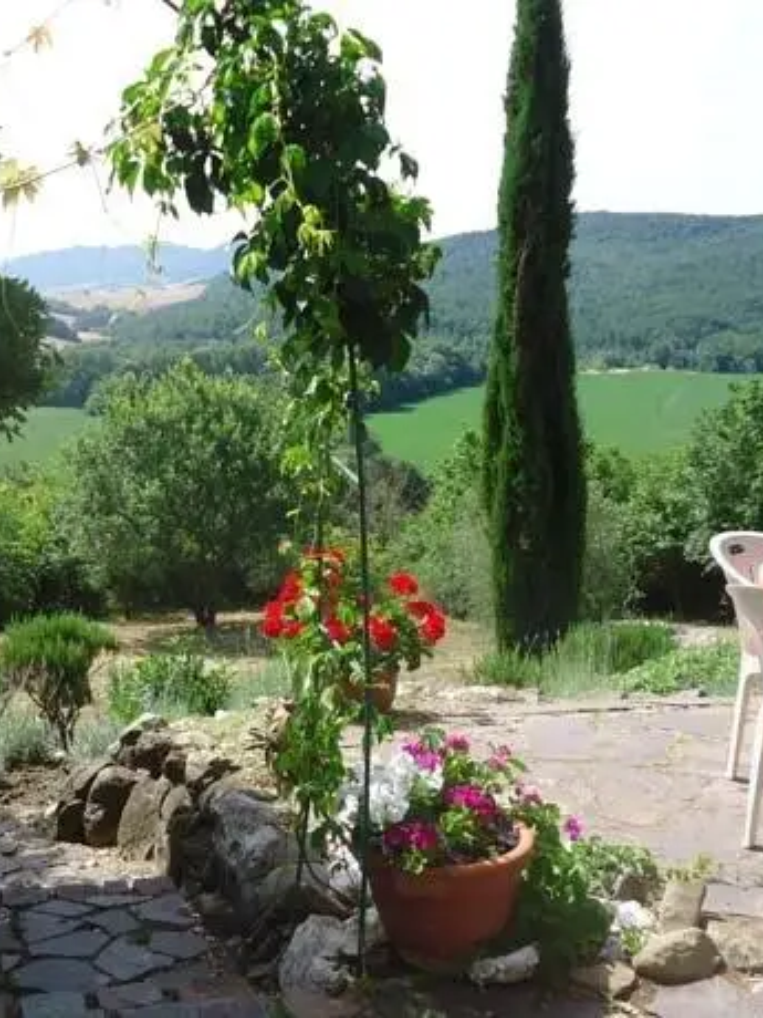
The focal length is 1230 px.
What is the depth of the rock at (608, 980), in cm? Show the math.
Edge pixels: (570, 980), (638, 977)
True size ≈ 14.7 cm
Size in the image = √((638 − 570)² + (980 − 977)²) = 68 px
Distance from the camera = focal length × true size / size in the image = 1230 × 14.7 / 68 = 265.9 cm
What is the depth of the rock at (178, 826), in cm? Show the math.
Edge pixels: (183, 786), (164, 873)
True size ≈ 27.3 cm
Size in the image = √((183 − 164)² + (873 − 786)²) = 89 px
Distance from the camera = focal length × true size / size in the image = 1230 × 27.3 / 89 = 377.3 cm
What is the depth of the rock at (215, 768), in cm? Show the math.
Edge pixels: (184, 769), (240, 769)
True size ≈ 17.7 cm
Size in the image = 240 − 184 = 56 px
Distance from the camera = focal length × true size / size in the image = 1230 × 17.7 / 56 = 388.8 cm
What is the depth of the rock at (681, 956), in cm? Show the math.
Edge pixels: (632, 967), (716, 947)
True size ≈ 18.9 cm
Size in the image = √((716 − 632)² + (967 − 947)²) = 86 px
Distance from the camera = focal length × true size / size in the image = 1230 × 18.9 / 86 = 270.3 cm
